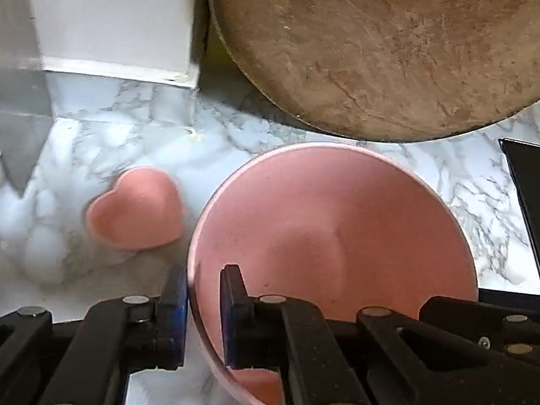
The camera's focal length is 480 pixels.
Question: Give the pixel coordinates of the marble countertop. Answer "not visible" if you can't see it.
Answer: (56, 223)

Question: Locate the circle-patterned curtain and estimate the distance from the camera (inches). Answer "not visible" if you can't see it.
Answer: not visible

